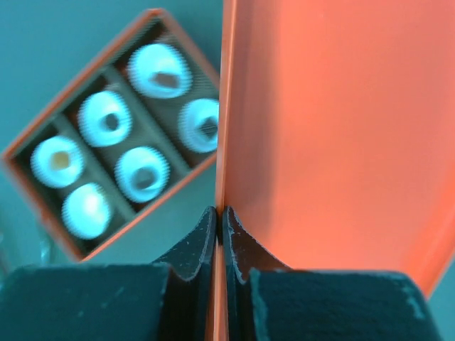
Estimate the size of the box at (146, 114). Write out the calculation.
Actual span ≈ 32.3 cm
Endpoints: (37, 205), (208, 63)
Span in pixels = √((208 - 37)² + (205 - 63)²) = 222 px
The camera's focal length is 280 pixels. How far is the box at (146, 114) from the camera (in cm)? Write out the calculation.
Depth = focal length × actual span / span in pixels = 280 × 32.3 / 222 = 40.7 cm
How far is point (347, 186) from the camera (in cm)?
18.2
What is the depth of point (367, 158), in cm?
18.0
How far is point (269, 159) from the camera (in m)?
0.161
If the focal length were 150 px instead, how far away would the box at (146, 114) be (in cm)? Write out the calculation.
Depth = focal length × actual span / span in pixels = 150 × 32.3 / 222 = 21.8 cm
